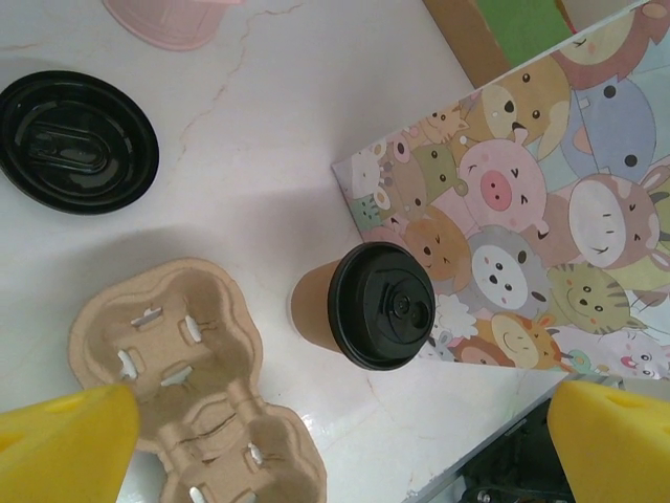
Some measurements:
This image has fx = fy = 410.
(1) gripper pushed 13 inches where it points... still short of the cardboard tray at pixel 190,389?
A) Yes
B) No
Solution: B
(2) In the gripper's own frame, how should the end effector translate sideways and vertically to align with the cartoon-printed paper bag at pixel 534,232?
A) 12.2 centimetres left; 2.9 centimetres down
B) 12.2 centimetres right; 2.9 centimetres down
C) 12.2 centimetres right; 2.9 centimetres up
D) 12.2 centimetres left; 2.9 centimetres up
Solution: B
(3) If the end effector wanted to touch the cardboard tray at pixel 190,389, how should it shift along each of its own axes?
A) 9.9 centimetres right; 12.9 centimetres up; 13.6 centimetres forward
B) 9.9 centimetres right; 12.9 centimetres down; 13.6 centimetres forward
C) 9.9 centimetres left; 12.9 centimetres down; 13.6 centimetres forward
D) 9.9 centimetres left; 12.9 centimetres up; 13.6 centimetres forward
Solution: C
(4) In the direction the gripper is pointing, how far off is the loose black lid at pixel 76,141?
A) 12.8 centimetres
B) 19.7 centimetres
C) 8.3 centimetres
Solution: B
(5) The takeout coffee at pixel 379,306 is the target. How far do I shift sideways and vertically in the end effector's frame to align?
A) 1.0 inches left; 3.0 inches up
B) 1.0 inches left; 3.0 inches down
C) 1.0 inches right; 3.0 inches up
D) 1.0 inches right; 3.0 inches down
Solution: D
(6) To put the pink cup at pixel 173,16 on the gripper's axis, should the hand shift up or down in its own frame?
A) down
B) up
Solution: B
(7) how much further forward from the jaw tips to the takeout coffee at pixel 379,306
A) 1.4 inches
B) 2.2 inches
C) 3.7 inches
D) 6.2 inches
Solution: D
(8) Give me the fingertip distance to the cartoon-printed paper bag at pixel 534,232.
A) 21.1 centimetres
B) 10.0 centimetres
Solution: A
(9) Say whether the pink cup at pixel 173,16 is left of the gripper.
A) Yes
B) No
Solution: A
